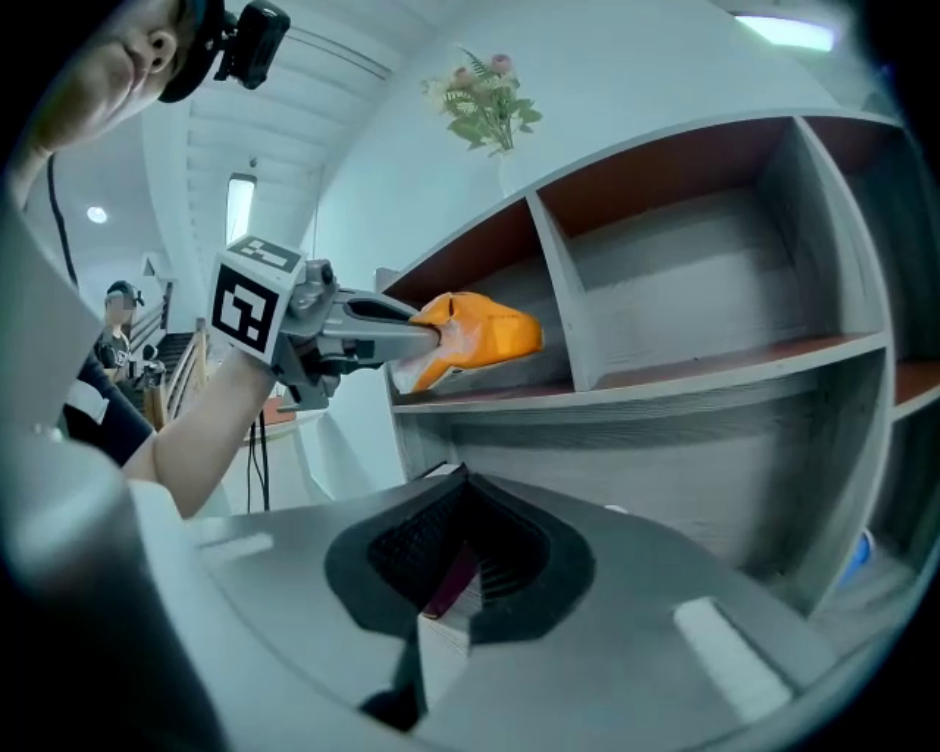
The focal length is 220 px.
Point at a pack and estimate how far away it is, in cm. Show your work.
Position in the image: (476, 331)
Endpoints: (446, 292), (472, 367)
Apparent span = sqrt((472 - 446)**2 + (367 - 292)**2) = 79 px
Actual span ~ 7.0 cm
Distance = focal length * actual span / apparent span = 220 * 7.0 / 79 = 19.5 cm
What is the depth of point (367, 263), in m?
0.674
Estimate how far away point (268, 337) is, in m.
0.124
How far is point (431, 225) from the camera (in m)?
0.469
